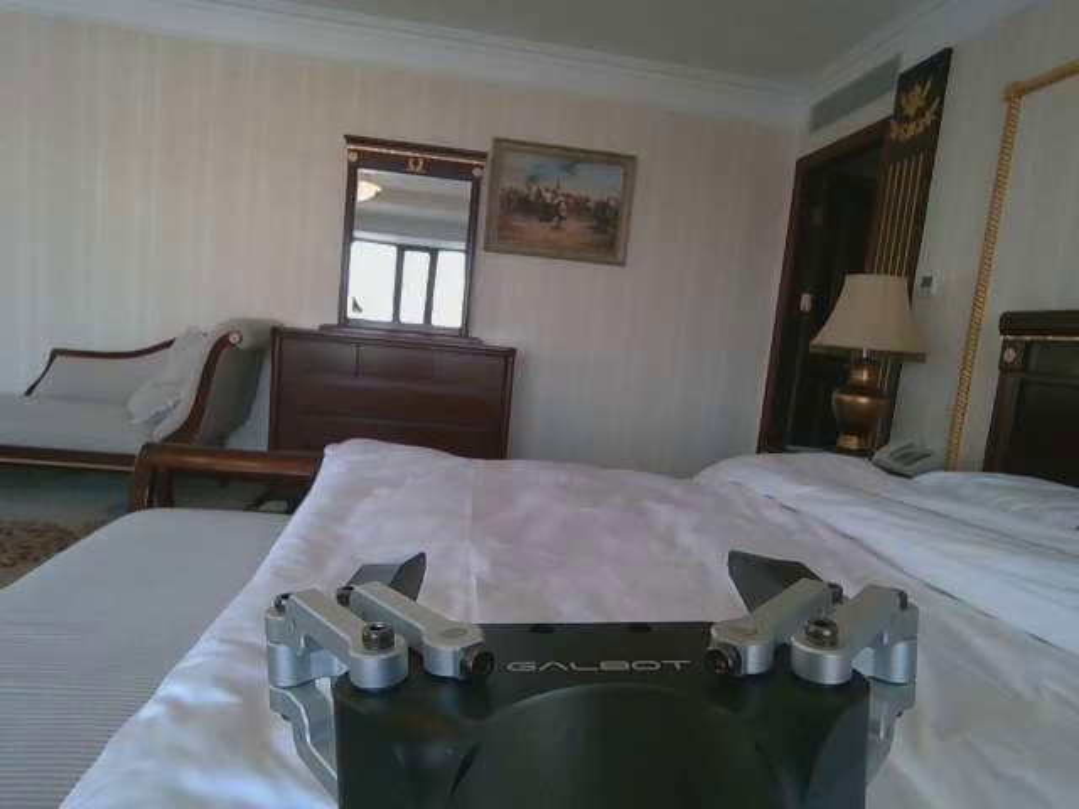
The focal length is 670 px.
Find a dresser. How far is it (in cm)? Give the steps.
Position in the image: (346, 383)
Edge pixels: (271, 387), (509, 397)
Span in the image = √((509 − 271)² + (397 − 387)²) = 238 px
Physical span ≈ 111.0 cm
Depth = focal length × physical span ÷ span in the image = 670 × 111.0 ÷ 238 = 312.5 cm
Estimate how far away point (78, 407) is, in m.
3.033
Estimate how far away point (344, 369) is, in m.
3.123
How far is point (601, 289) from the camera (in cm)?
370.9
